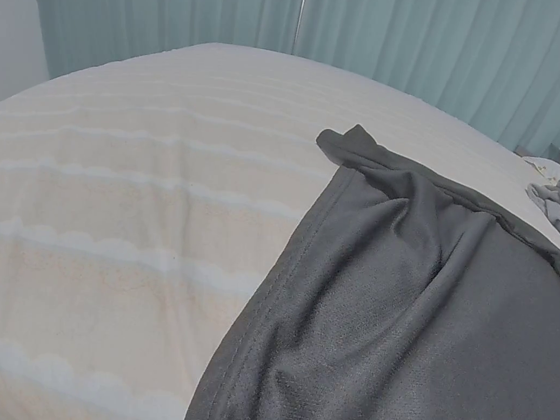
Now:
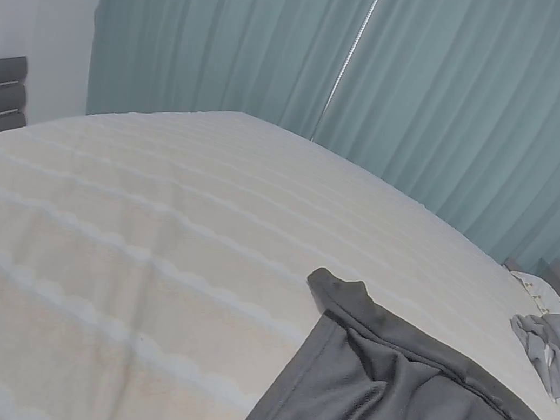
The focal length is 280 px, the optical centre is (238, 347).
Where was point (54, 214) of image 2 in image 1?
[80, 132]
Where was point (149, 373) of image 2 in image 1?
[205, 203]
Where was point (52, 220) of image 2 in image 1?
[81, 135]
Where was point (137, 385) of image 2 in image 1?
[197, 210]
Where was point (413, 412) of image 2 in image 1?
[441, 226]
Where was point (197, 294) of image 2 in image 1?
[228, 155]
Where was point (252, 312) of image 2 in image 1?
[278, 162]
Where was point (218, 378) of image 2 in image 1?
[264, 201]
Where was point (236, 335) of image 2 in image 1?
[270, 176]
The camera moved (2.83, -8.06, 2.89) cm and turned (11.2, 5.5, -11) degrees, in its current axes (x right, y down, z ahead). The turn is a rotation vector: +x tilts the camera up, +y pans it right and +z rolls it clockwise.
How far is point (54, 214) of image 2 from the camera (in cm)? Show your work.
Match in image 1: (80, 132)
Lens distortion: too large to triangulate
Depth ~ 21.7 cm
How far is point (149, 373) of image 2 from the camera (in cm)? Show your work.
Match in image 1: (205, 203)
Lens distortion: too large to triangulate
Depth ~ 16.0 cm
